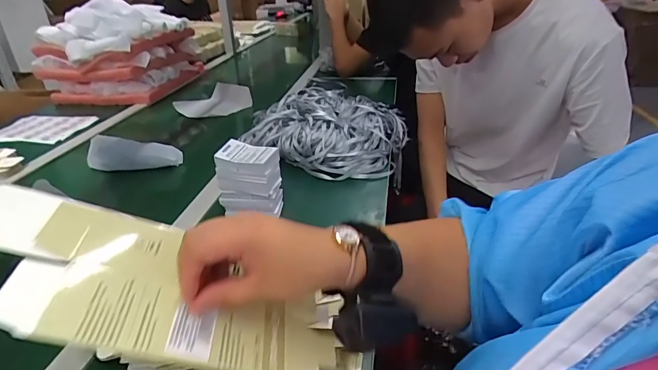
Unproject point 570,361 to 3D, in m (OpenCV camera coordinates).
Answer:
(0.119, 0.086, 0.200)

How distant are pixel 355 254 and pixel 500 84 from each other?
2.236 ft

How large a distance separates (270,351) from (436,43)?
622mm

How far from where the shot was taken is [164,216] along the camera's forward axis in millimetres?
948

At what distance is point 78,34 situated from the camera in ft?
4.128

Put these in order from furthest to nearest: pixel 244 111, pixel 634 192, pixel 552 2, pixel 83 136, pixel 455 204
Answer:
pixel 244 111, pixel 83 136, pixel 552 2, pixel 455 204, pixel 634 192

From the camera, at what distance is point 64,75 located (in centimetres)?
131.9

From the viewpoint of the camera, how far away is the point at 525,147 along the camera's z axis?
87.9 cm

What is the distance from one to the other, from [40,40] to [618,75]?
156.8 centimetres

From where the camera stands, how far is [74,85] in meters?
1.337

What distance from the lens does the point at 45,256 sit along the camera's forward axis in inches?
11.00

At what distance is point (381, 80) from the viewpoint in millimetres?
1454

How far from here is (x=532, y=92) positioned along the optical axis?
804 millimetres

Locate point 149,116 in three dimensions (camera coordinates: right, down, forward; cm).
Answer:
(-59.7, -22.8, 132.7)

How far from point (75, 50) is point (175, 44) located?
0.397 m

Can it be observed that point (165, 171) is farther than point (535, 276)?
Yes

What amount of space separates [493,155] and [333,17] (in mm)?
1021

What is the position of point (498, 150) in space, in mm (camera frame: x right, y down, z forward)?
(390, -79, 936)

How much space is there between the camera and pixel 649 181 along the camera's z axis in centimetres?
23.0

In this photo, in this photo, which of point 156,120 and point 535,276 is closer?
point 535,276

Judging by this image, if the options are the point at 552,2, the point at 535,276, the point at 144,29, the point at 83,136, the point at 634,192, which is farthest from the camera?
the point at 144,29

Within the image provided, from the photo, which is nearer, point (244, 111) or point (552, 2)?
point (552, 2)

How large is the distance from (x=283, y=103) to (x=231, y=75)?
1.080 meters
